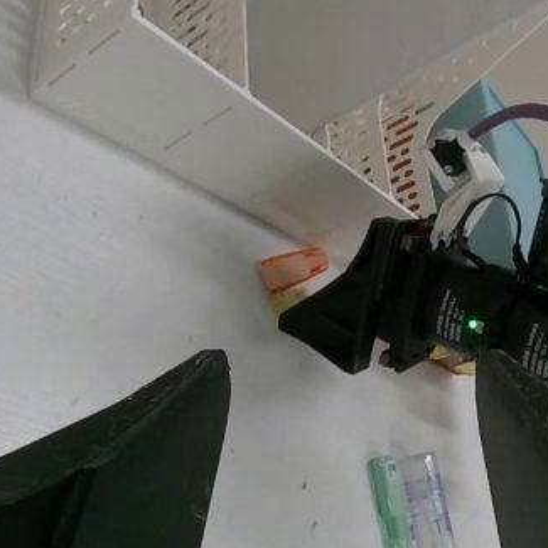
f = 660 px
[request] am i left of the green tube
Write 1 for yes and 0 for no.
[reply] 1
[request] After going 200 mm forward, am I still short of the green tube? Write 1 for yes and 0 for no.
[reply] 0
